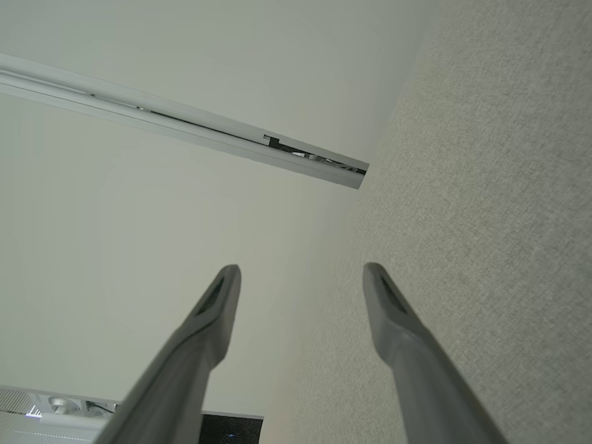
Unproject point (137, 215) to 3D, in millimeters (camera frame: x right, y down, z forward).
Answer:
(-378, -15, 723)

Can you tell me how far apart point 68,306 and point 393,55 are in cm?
101.0

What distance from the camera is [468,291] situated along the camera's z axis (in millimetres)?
175

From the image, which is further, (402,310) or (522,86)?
(522,86)

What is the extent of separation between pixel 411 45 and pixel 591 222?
618 millimetres

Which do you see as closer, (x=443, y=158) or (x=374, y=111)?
(x=443, y=158)

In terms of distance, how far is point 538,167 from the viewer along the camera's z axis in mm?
156

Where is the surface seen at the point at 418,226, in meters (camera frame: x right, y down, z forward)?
(0.097, 0.004, 0.242)

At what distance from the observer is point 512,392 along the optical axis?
13.5cm

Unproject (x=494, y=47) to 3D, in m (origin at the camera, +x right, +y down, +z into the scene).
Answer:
(0.140, -0.123, 0.218)

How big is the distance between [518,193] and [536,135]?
32 millimetres

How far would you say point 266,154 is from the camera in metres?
0.69

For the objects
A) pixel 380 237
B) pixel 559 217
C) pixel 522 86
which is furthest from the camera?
pixel 380 237

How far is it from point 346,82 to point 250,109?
208 millimetres

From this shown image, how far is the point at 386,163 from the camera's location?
0.34 metres

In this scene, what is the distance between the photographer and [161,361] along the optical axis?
6.7cm

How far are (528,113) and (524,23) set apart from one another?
0.232 ft

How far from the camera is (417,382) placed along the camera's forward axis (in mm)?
66

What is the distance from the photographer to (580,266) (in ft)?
0.41

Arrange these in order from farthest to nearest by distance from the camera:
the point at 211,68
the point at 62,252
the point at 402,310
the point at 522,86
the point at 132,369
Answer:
1. the point at 132,369
2. the point at 62,252
3. the point at 211,68
4. the point at 522,86
5. the point at 402,310

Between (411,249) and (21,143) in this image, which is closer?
(411,249)

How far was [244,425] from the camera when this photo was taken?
1043mm

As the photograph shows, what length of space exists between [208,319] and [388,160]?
0.31 m
